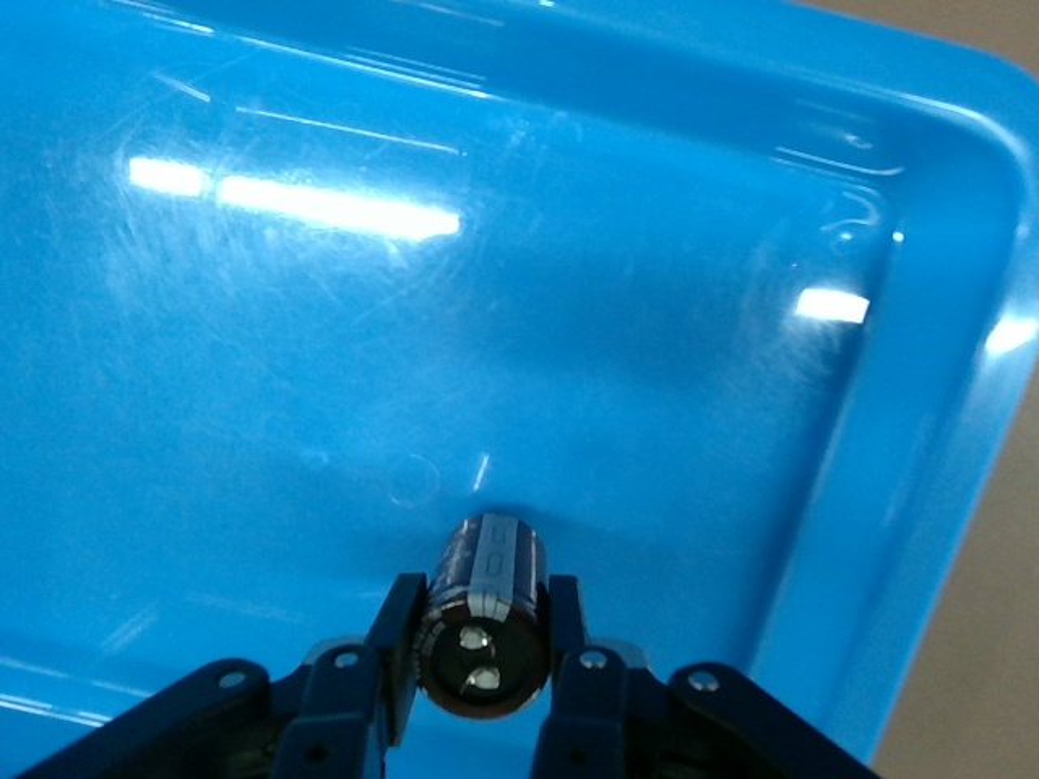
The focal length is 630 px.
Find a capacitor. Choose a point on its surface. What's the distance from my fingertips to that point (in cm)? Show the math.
Where the fingertips would meet: pixel (485, 634), depth ≈ 16.4 cm
Capacitor: pixel (481, 640), depth ≈ 13.5 cm
Ahead = object depth - fingertip depth = 13.5 - 16.4 = -2.9 cm
Right of the fingertips ≈ 0.1 cm
Down from the fingertips ≈ -1.0 cm
Total distance = √(ahead² + right² + down²) = √((-2.9)² + 0.1² + (-1.0)²) = 3.1 cm
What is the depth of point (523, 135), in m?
0.163
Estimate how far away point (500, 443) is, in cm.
18.0
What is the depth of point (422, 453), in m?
0.181
